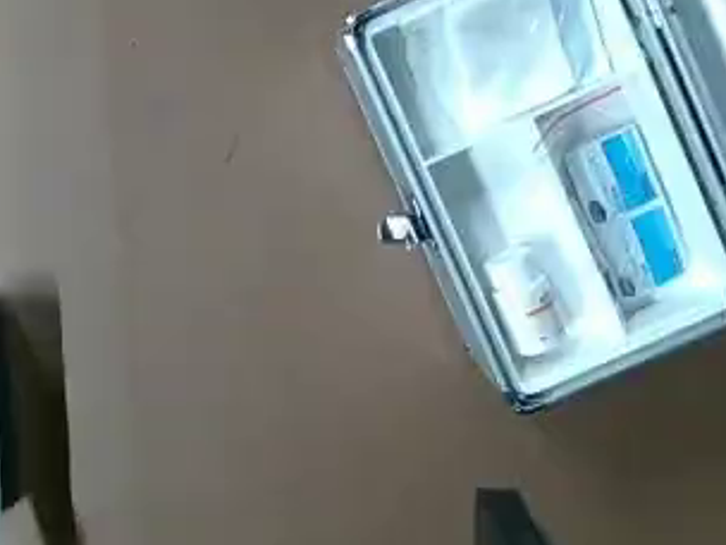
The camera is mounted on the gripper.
What distance is there between point (643, 386) and point (10, 44)? (Unit: centimeters) Answer: 50.0
Which of these is closer to the viewer: the blue-and-white packet at pixel (626, 209) or point (392, 388)? Answer: blue-and-white packet at pixel (626, 209)
Measure how far point (29, 405) and the blue-and-white packet at pixel (626, 209) are from each other. (Unit: centimeters) Answer: 42.0
Estimate the distance from the camera to point (643, 386). (Unit: centimeters) Answer: 67.8
